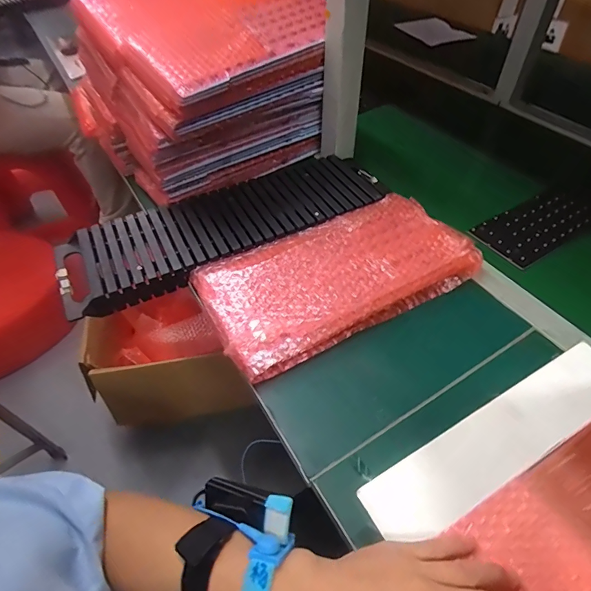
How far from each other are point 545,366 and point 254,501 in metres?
0.32

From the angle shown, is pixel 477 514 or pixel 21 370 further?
pixel 21 370

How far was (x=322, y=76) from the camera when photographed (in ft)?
1.94

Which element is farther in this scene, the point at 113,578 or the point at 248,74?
the point at 248,74

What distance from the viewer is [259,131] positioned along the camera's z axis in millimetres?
599

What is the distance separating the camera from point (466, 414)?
1.227ft

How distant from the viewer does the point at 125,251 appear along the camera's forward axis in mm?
539

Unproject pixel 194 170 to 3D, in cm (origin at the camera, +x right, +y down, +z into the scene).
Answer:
(-15.1, -18.8, 59.0)

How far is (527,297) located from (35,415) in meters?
1.44

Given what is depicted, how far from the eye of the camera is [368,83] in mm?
1028

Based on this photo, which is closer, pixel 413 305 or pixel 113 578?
pixel 113 578

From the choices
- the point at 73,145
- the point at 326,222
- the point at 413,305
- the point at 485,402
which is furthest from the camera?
the point at 73,145

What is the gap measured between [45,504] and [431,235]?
0.48 metres

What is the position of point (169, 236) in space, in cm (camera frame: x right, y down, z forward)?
(-16.7, -7.8, 52.1)

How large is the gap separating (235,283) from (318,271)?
0.10 metres

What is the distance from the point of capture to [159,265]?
0.50 meters

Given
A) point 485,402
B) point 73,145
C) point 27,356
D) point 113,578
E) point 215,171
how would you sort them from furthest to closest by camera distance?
point 73,145
point 27,356
point 215,171
point 485,402
point 113,578

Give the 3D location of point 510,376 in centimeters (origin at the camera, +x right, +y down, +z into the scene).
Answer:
(21.9, 8.2, 39.9)

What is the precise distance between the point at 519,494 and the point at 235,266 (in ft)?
1.18

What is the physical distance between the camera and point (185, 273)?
0.48m

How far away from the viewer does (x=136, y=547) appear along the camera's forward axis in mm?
282

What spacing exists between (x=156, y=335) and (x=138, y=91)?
658mm

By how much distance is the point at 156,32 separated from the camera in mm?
497
